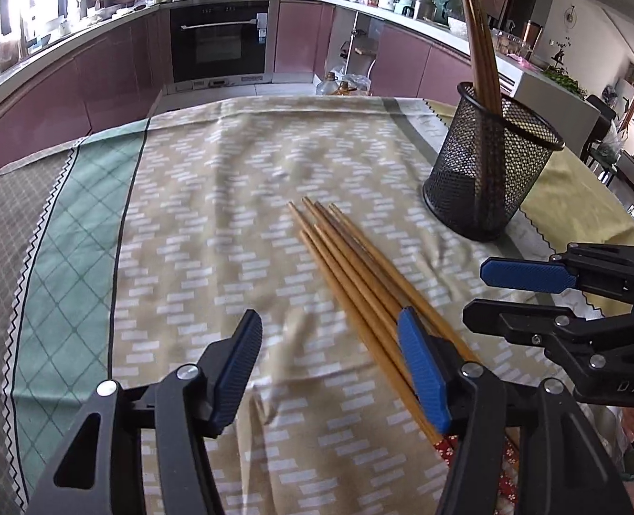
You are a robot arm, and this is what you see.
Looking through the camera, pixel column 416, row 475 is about 10.5 centimeters away.
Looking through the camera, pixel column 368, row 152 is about 25.9 centimeters away.
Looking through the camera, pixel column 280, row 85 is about 210.5 centimeters away.
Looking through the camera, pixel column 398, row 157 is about 25.7 centimeters away.
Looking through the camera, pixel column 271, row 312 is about 15.3 centimeters away.
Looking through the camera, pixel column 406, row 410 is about 12.7 centimeters away.
